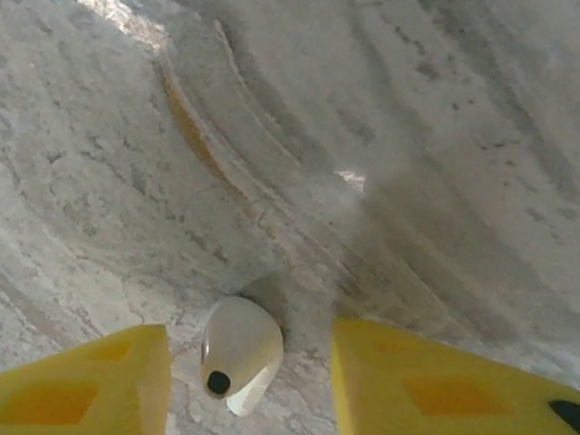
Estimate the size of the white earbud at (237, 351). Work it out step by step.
True size ≈ 1.7 cm
Edge pixels: (210, 395), (264, 310)
Apparent size = √((264 − 210)² + (395 − 310)²) = 101 px
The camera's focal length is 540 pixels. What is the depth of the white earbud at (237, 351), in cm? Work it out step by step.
Distance = focal length × true size ÷ apparent size = 540 × 1.7 ÷ 101 = 9.1 cm
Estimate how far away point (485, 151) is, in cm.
7.4
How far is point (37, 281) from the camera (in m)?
0.11
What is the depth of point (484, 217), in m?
0.08
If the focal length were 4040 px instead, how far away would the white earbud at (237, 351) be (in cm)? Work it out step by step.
Distance = focal length × true size ÷ apparent size = 4040 × 1.7 ÷ 101 = 68.0 cm
